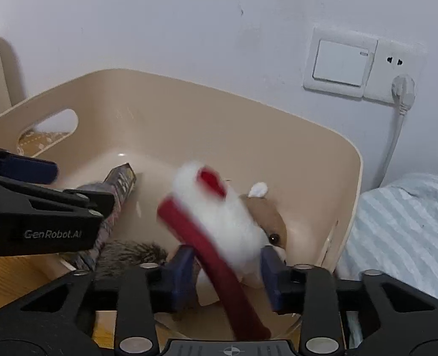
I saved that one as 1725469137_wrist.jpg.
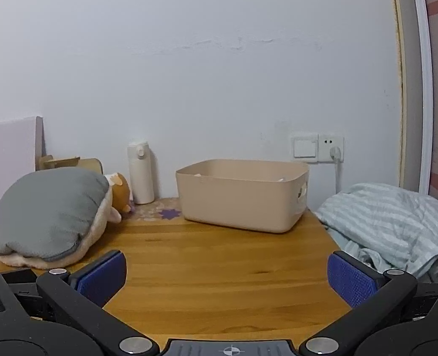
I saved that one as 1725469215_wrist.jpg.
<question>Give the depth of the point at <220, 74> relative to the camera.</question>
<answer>88.0 cm</answer>
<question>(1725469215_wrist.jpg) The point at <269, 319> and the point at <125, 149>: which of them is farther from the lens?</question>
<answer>the point at <125, 149></answer>
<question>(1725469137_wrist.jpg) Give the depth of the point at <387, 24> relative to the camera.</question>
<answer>32.5 cm</answer>
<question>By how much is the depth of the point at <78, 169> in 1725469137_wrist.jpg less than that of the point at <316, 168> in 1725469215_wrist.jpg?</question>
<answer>59.7 cm</answer>
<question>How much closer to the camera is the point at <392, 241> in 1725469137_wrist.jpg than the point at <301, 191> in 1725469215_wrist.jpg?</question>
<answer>37.6 cm</answer>
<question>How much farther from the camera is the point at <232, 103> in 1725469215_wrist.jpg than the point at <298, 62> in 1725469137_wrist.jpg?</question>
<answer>53.1 cm</answer>
